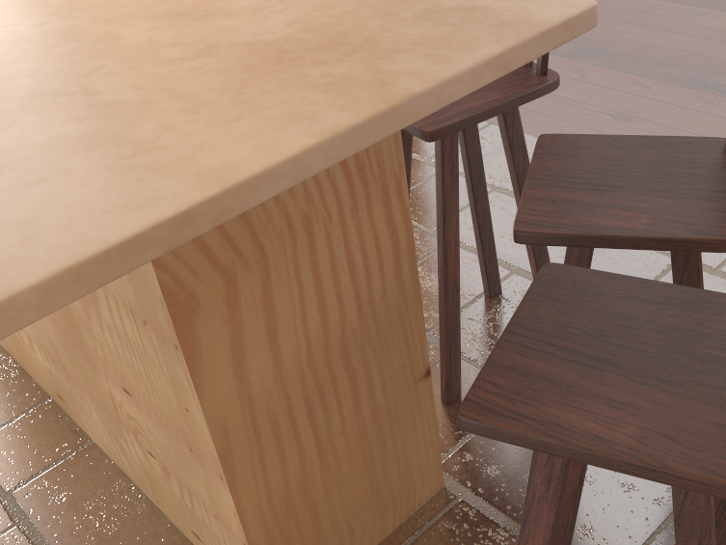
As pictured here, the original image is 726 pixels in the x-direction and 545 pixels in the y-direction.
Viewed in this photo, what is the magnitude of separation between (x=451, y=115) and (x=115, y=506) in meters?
1.33

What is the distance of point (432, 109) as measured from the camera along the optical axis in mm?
1130

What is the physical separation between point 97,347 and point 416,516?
0.86m

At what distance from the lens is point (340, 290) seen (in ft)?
5.42

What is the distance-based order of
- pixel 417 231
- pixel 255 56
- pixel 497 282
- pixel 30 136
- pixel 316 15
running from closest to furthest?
1. pixel 30 136
2. pixel 255 56
3. pixel 316 15
4. pixel 497 282
5. pixel 417 231

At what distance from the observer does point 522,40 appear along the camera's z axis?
121 centimetres

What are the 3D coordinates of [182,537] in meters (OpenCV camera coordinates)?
(-0.45, 0.66, 2.17)

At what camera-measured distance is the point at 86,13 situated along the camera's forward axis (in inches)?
62.3

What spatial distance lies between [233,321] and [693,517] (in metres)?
0.80

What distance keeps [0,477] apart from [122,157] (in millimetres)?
1702

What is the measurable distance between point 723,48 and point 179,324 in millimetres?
3643

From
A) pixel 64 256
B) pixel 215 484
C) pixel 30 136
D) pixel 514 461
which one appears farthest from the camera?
pixel 514 461

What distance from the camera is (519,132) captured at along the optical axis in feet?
7.10

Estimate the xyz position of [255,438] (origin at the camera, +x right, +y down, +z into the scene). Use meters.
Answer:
(-0.20, 0.32, 1.64)

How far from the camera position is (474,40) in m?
1.23

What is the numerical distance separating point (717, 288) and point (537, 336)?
5.28ft

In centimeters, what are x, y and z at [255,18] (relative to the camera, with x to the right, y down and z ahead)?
(-18, -42, 143)

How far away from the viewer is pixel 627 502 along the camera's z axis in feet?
6.72

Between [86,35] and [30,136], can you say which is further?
[86,35]

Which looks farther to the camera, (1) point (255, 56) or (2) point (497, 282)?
(2) point (497, 282)

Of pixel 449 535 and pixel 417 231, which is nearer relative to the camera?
pixel 449 535

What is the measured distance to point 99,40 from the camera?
4.73 feet

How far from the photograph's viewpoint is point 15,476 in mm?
2430
